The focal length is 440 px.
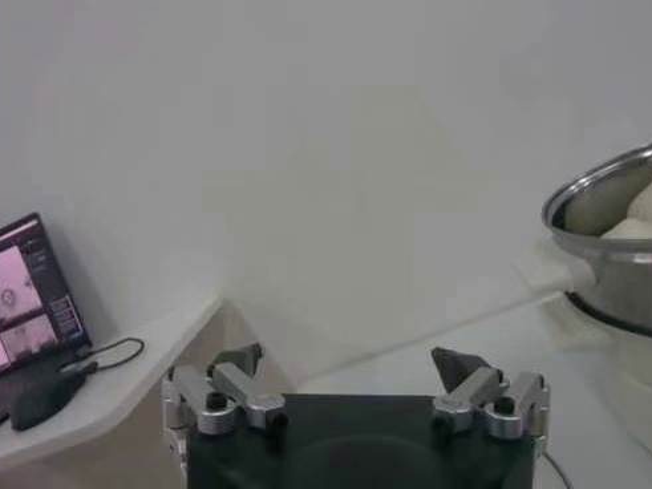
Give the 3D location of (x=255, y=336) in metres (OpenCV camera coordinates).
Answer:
(-0.126, 0.165, 0.782)

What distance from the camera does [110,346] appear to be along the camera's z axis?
28.41 inches

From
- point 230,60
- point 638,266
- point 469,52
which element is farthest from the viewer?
point 230,60

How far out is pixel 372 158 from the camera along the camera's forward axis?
693 millimetres

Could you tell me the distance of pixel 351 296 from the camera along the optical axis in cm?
74.4

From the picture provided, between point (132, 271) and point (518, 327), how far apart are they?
65.8cm

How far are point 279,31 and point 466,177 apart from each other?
0.37 m

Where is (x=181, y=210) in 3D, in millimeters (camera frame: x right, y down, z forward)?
(-249, -58, 753)

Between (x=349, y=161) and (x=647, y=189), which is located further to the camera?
(x=349, y=161)

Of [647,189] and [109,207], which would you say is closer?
[647,189]

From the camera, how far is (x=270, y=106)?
27.42 inches

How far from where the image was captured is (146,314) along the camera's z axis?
2.625 feet

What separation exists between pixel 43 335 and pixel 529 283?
0.81 m

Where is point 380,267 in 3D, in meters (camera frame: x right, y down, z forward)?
(0.091, 0.039, 0.728)

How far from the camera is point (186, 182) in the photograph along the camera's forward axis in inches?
29.20

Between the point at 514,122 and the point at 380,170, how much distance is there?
8.37 inches

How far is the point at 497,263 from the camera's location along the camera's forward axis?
0.70 metres

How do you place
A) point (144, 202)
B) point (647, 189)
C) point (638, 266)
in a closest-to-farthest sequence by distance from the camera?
point (638, 266), point (647, 189), point (144, 202)

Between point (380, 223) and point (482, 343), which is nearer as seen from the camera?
point (482, 343)

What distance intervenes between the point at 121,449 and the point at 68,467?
5.04 inches

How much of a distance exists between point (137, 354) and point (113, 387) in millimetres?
97

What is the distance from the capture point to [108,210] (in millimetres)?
770

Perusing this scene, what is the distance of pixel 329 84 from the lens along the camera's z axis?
0.68 metres
